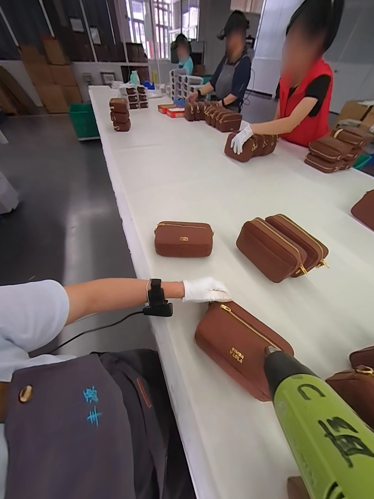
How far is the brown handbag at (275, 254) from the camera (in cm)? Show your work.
Endpoints: (250, 220), (304, 274)
Real span ~ 23.2 cm
Apparent span = sqrt((304 - 250)**2 + (274 - 220)**2) = 76 px
Focal length ~ 170 px
Distance from the camera = focal length * real span / apparent span = 170 * 23.2 / 76 = 51.9 cm
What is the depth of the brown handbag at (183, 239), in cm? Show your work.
Endpoints: (154, 238), (213, 240)
Real span ~ 20.1 cm
Apparent span = sqrt((213 - 154)**2 + (240 - 238)**2) = 59 px
Distance from the camera = focal length * real span / apparent span = 170 * 20.1 / 59 = 57.9 cm
